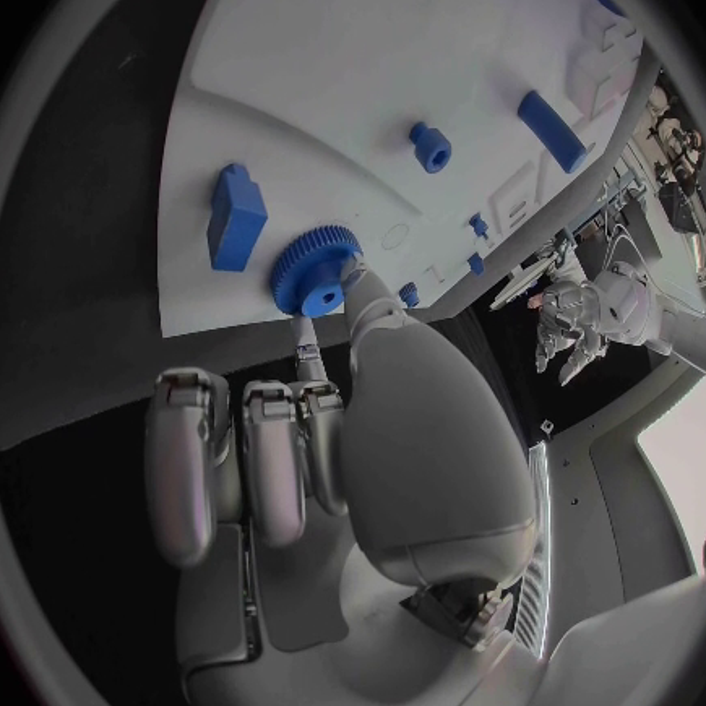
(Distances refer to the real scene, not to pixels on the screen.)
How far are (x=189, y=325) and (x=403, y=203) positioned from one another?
145mm

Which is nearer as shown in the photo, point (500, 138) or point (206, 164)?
point (206, 164)

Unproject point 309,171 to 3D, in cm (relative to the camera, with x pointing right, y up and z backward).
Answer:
(-1.9, 6.1, -7.9)

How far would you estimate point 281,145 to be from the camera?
64 millimetres

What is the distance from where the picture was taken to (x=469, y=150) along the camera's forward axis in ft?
0.310

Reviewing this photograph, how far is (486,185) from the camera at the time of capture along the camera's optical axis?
139 millimetres

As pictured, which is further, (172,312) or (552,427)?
(552,427)

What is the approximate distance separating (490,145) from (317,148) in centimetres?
10.9

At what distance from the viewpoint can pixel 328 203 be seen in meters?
0.099

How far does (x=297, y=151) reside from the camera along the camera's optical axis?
0.069 meters

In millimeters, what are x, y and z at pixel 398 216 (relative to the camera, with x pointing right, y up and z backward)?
(30, 73, -132)

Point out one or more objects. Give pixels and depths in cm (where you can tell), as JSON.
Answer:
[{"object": "board", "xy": [351, 86]}, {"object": "blue block", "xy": [234, 213], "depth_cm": 5.2}, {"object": "gear", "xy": [314, 271], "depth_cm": 11.5}]

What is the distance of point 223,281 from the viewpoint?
10.3cm

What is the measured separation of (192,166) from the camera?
52mm

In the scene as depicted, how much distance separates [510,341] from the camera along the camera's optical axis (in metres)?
2.349

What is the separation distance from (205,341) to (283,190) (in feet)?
0.360

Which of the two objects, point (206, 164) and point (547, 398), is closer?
point (206, 164)

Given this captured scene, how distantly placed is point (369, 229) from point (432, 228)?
6.7 cm
